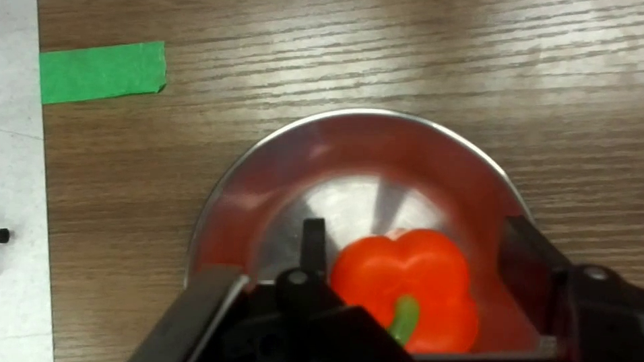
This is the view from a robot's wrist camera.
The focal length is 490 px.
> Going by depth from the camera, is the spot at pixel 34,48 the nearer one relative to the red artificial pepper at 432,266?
Nope
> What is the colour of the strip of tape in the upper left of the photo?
Green
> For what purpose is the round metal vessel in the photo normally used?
Holding or preparing food
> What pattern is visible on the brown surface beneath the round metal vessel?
The brown surface displays a streaked wood-grain pattern.
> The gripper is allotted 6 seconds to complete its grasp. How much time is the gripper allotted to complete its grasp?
6 seconds
